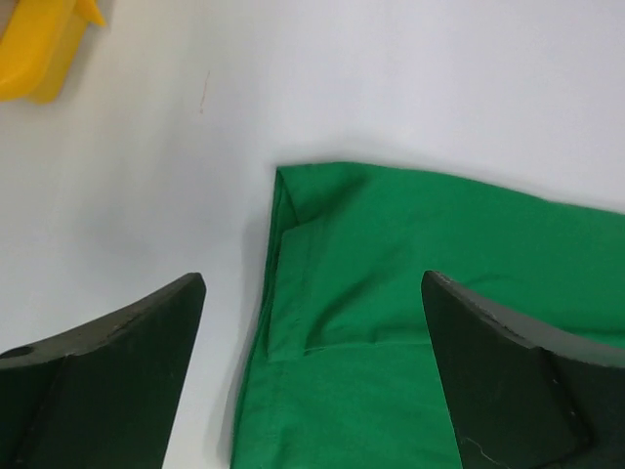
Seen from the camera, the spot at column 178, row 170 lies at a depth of 20.9 centimeters.
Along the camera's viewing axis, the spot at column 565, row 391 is 6.5 centimeters out.
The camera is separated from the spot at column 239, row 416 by 21.0 centimeters.
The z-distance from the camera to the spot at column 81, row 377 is 7.3 centimeters.
